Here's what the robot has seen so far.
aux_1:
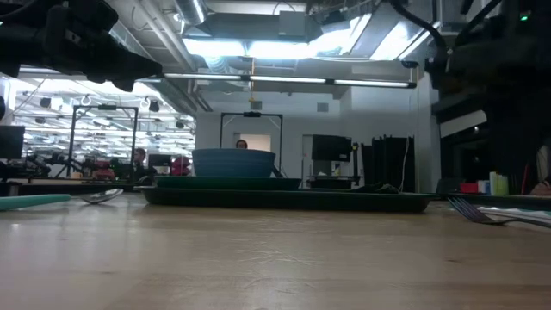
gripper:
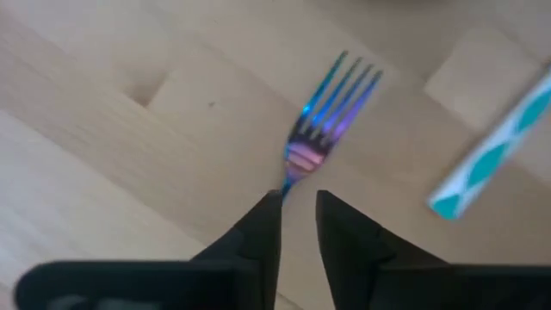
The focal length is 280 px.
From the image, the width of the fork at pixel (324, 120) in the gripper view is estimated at 2 centimetres.
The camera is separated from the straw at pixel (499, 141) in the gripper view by 14 centimetres.
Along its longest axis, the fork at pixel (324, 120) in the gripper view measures 7 centimetres.
